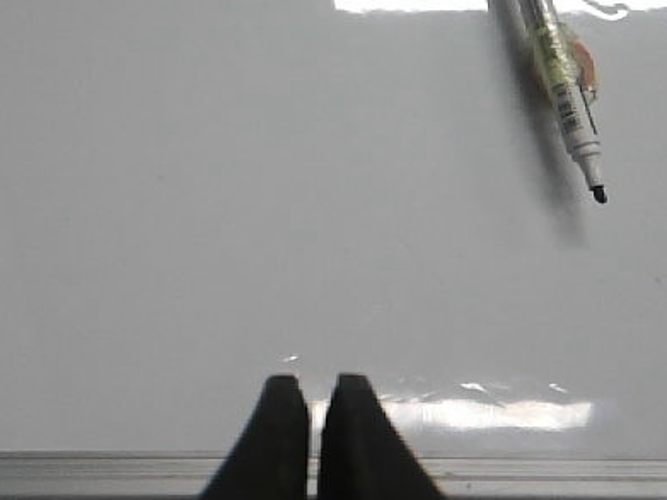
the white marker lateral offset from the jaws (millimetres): 111 to the right
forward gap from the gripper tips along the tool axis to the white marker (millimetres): 283
